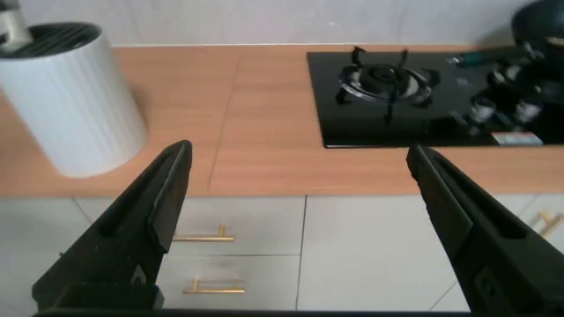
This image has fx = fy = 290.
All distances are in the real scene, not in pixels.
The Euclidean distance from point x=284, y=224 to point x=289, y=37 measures 24 inches.
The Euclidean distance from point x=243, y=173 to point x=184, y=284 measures 17 inches.
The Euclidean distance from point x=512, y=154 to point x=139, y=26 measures 39 inches.
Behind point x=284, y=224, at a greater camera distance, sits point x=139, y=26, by 12 inches.
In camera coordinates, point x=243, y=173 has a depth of 19 inches.
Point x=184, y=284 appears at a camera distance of 29 inches.
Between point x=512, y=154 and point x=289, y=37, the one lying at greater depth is point x=289, y=37.
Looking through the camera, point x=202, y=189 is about 18 inches away.
